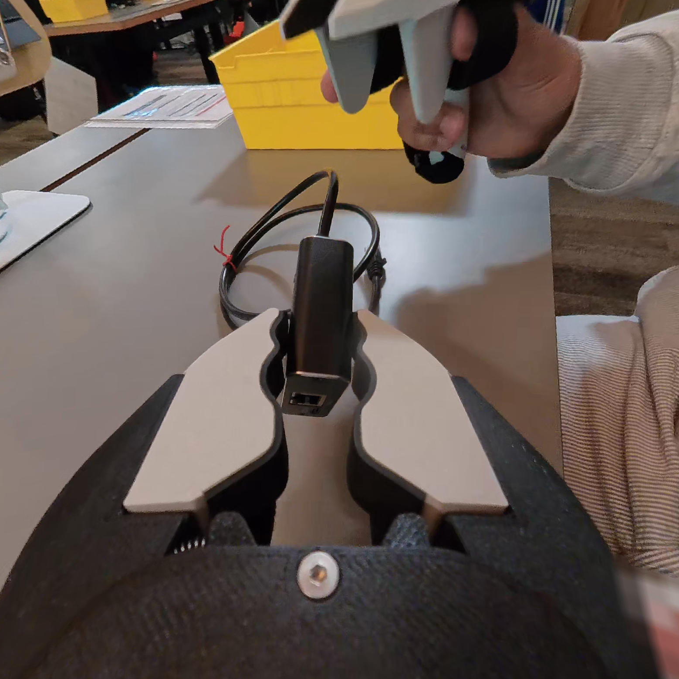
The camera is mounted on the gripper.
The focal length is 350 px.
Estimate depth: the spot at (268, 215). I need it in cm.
31.1 centimeters
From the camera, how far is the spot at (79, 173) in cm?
46.7 centimeters
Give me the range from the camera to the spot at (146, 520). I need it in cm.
6.0 centimeters
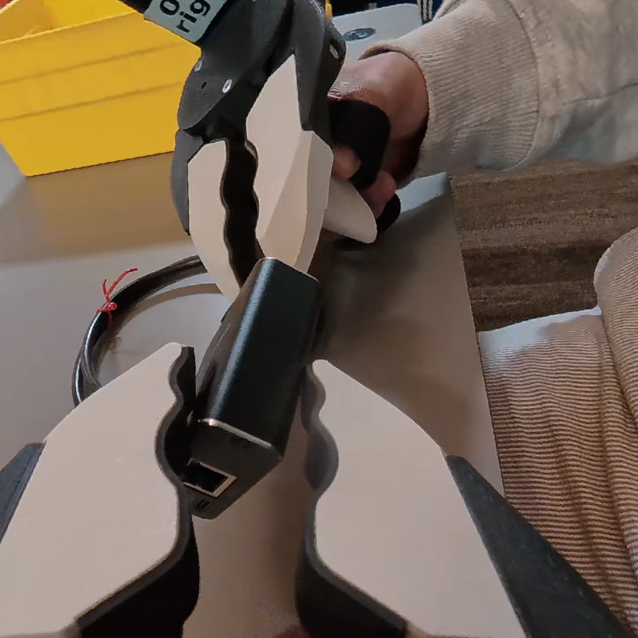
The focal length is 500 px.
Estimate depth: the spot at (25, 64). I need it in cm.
38.6 centimeters
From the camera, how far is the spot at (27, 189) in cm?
44.0 centimeters
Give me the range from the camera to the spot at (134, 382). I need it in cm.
10.7 centimeters
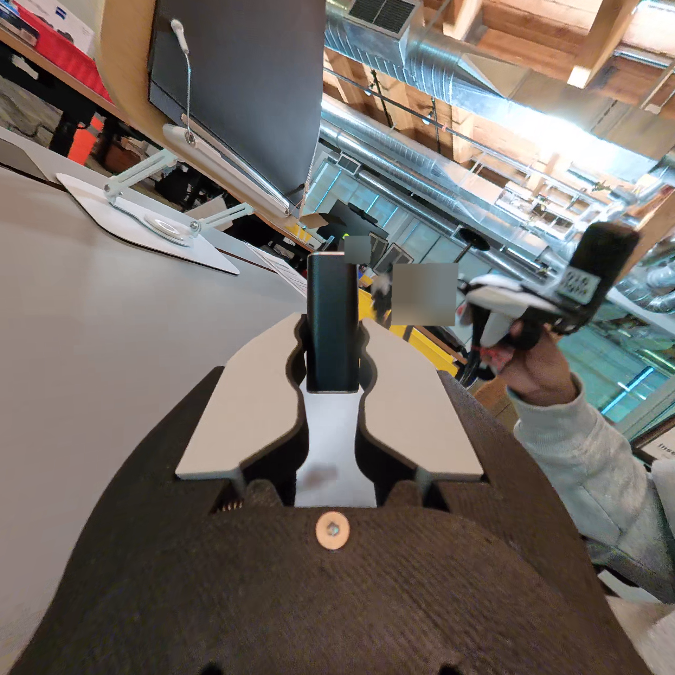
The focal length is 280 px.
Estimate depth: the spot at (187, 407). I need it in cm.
7.9 centimeters
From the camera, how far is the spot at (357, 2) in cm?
259.1 centimeters
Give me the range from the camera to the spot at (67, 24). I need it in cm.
134.0 centimeters
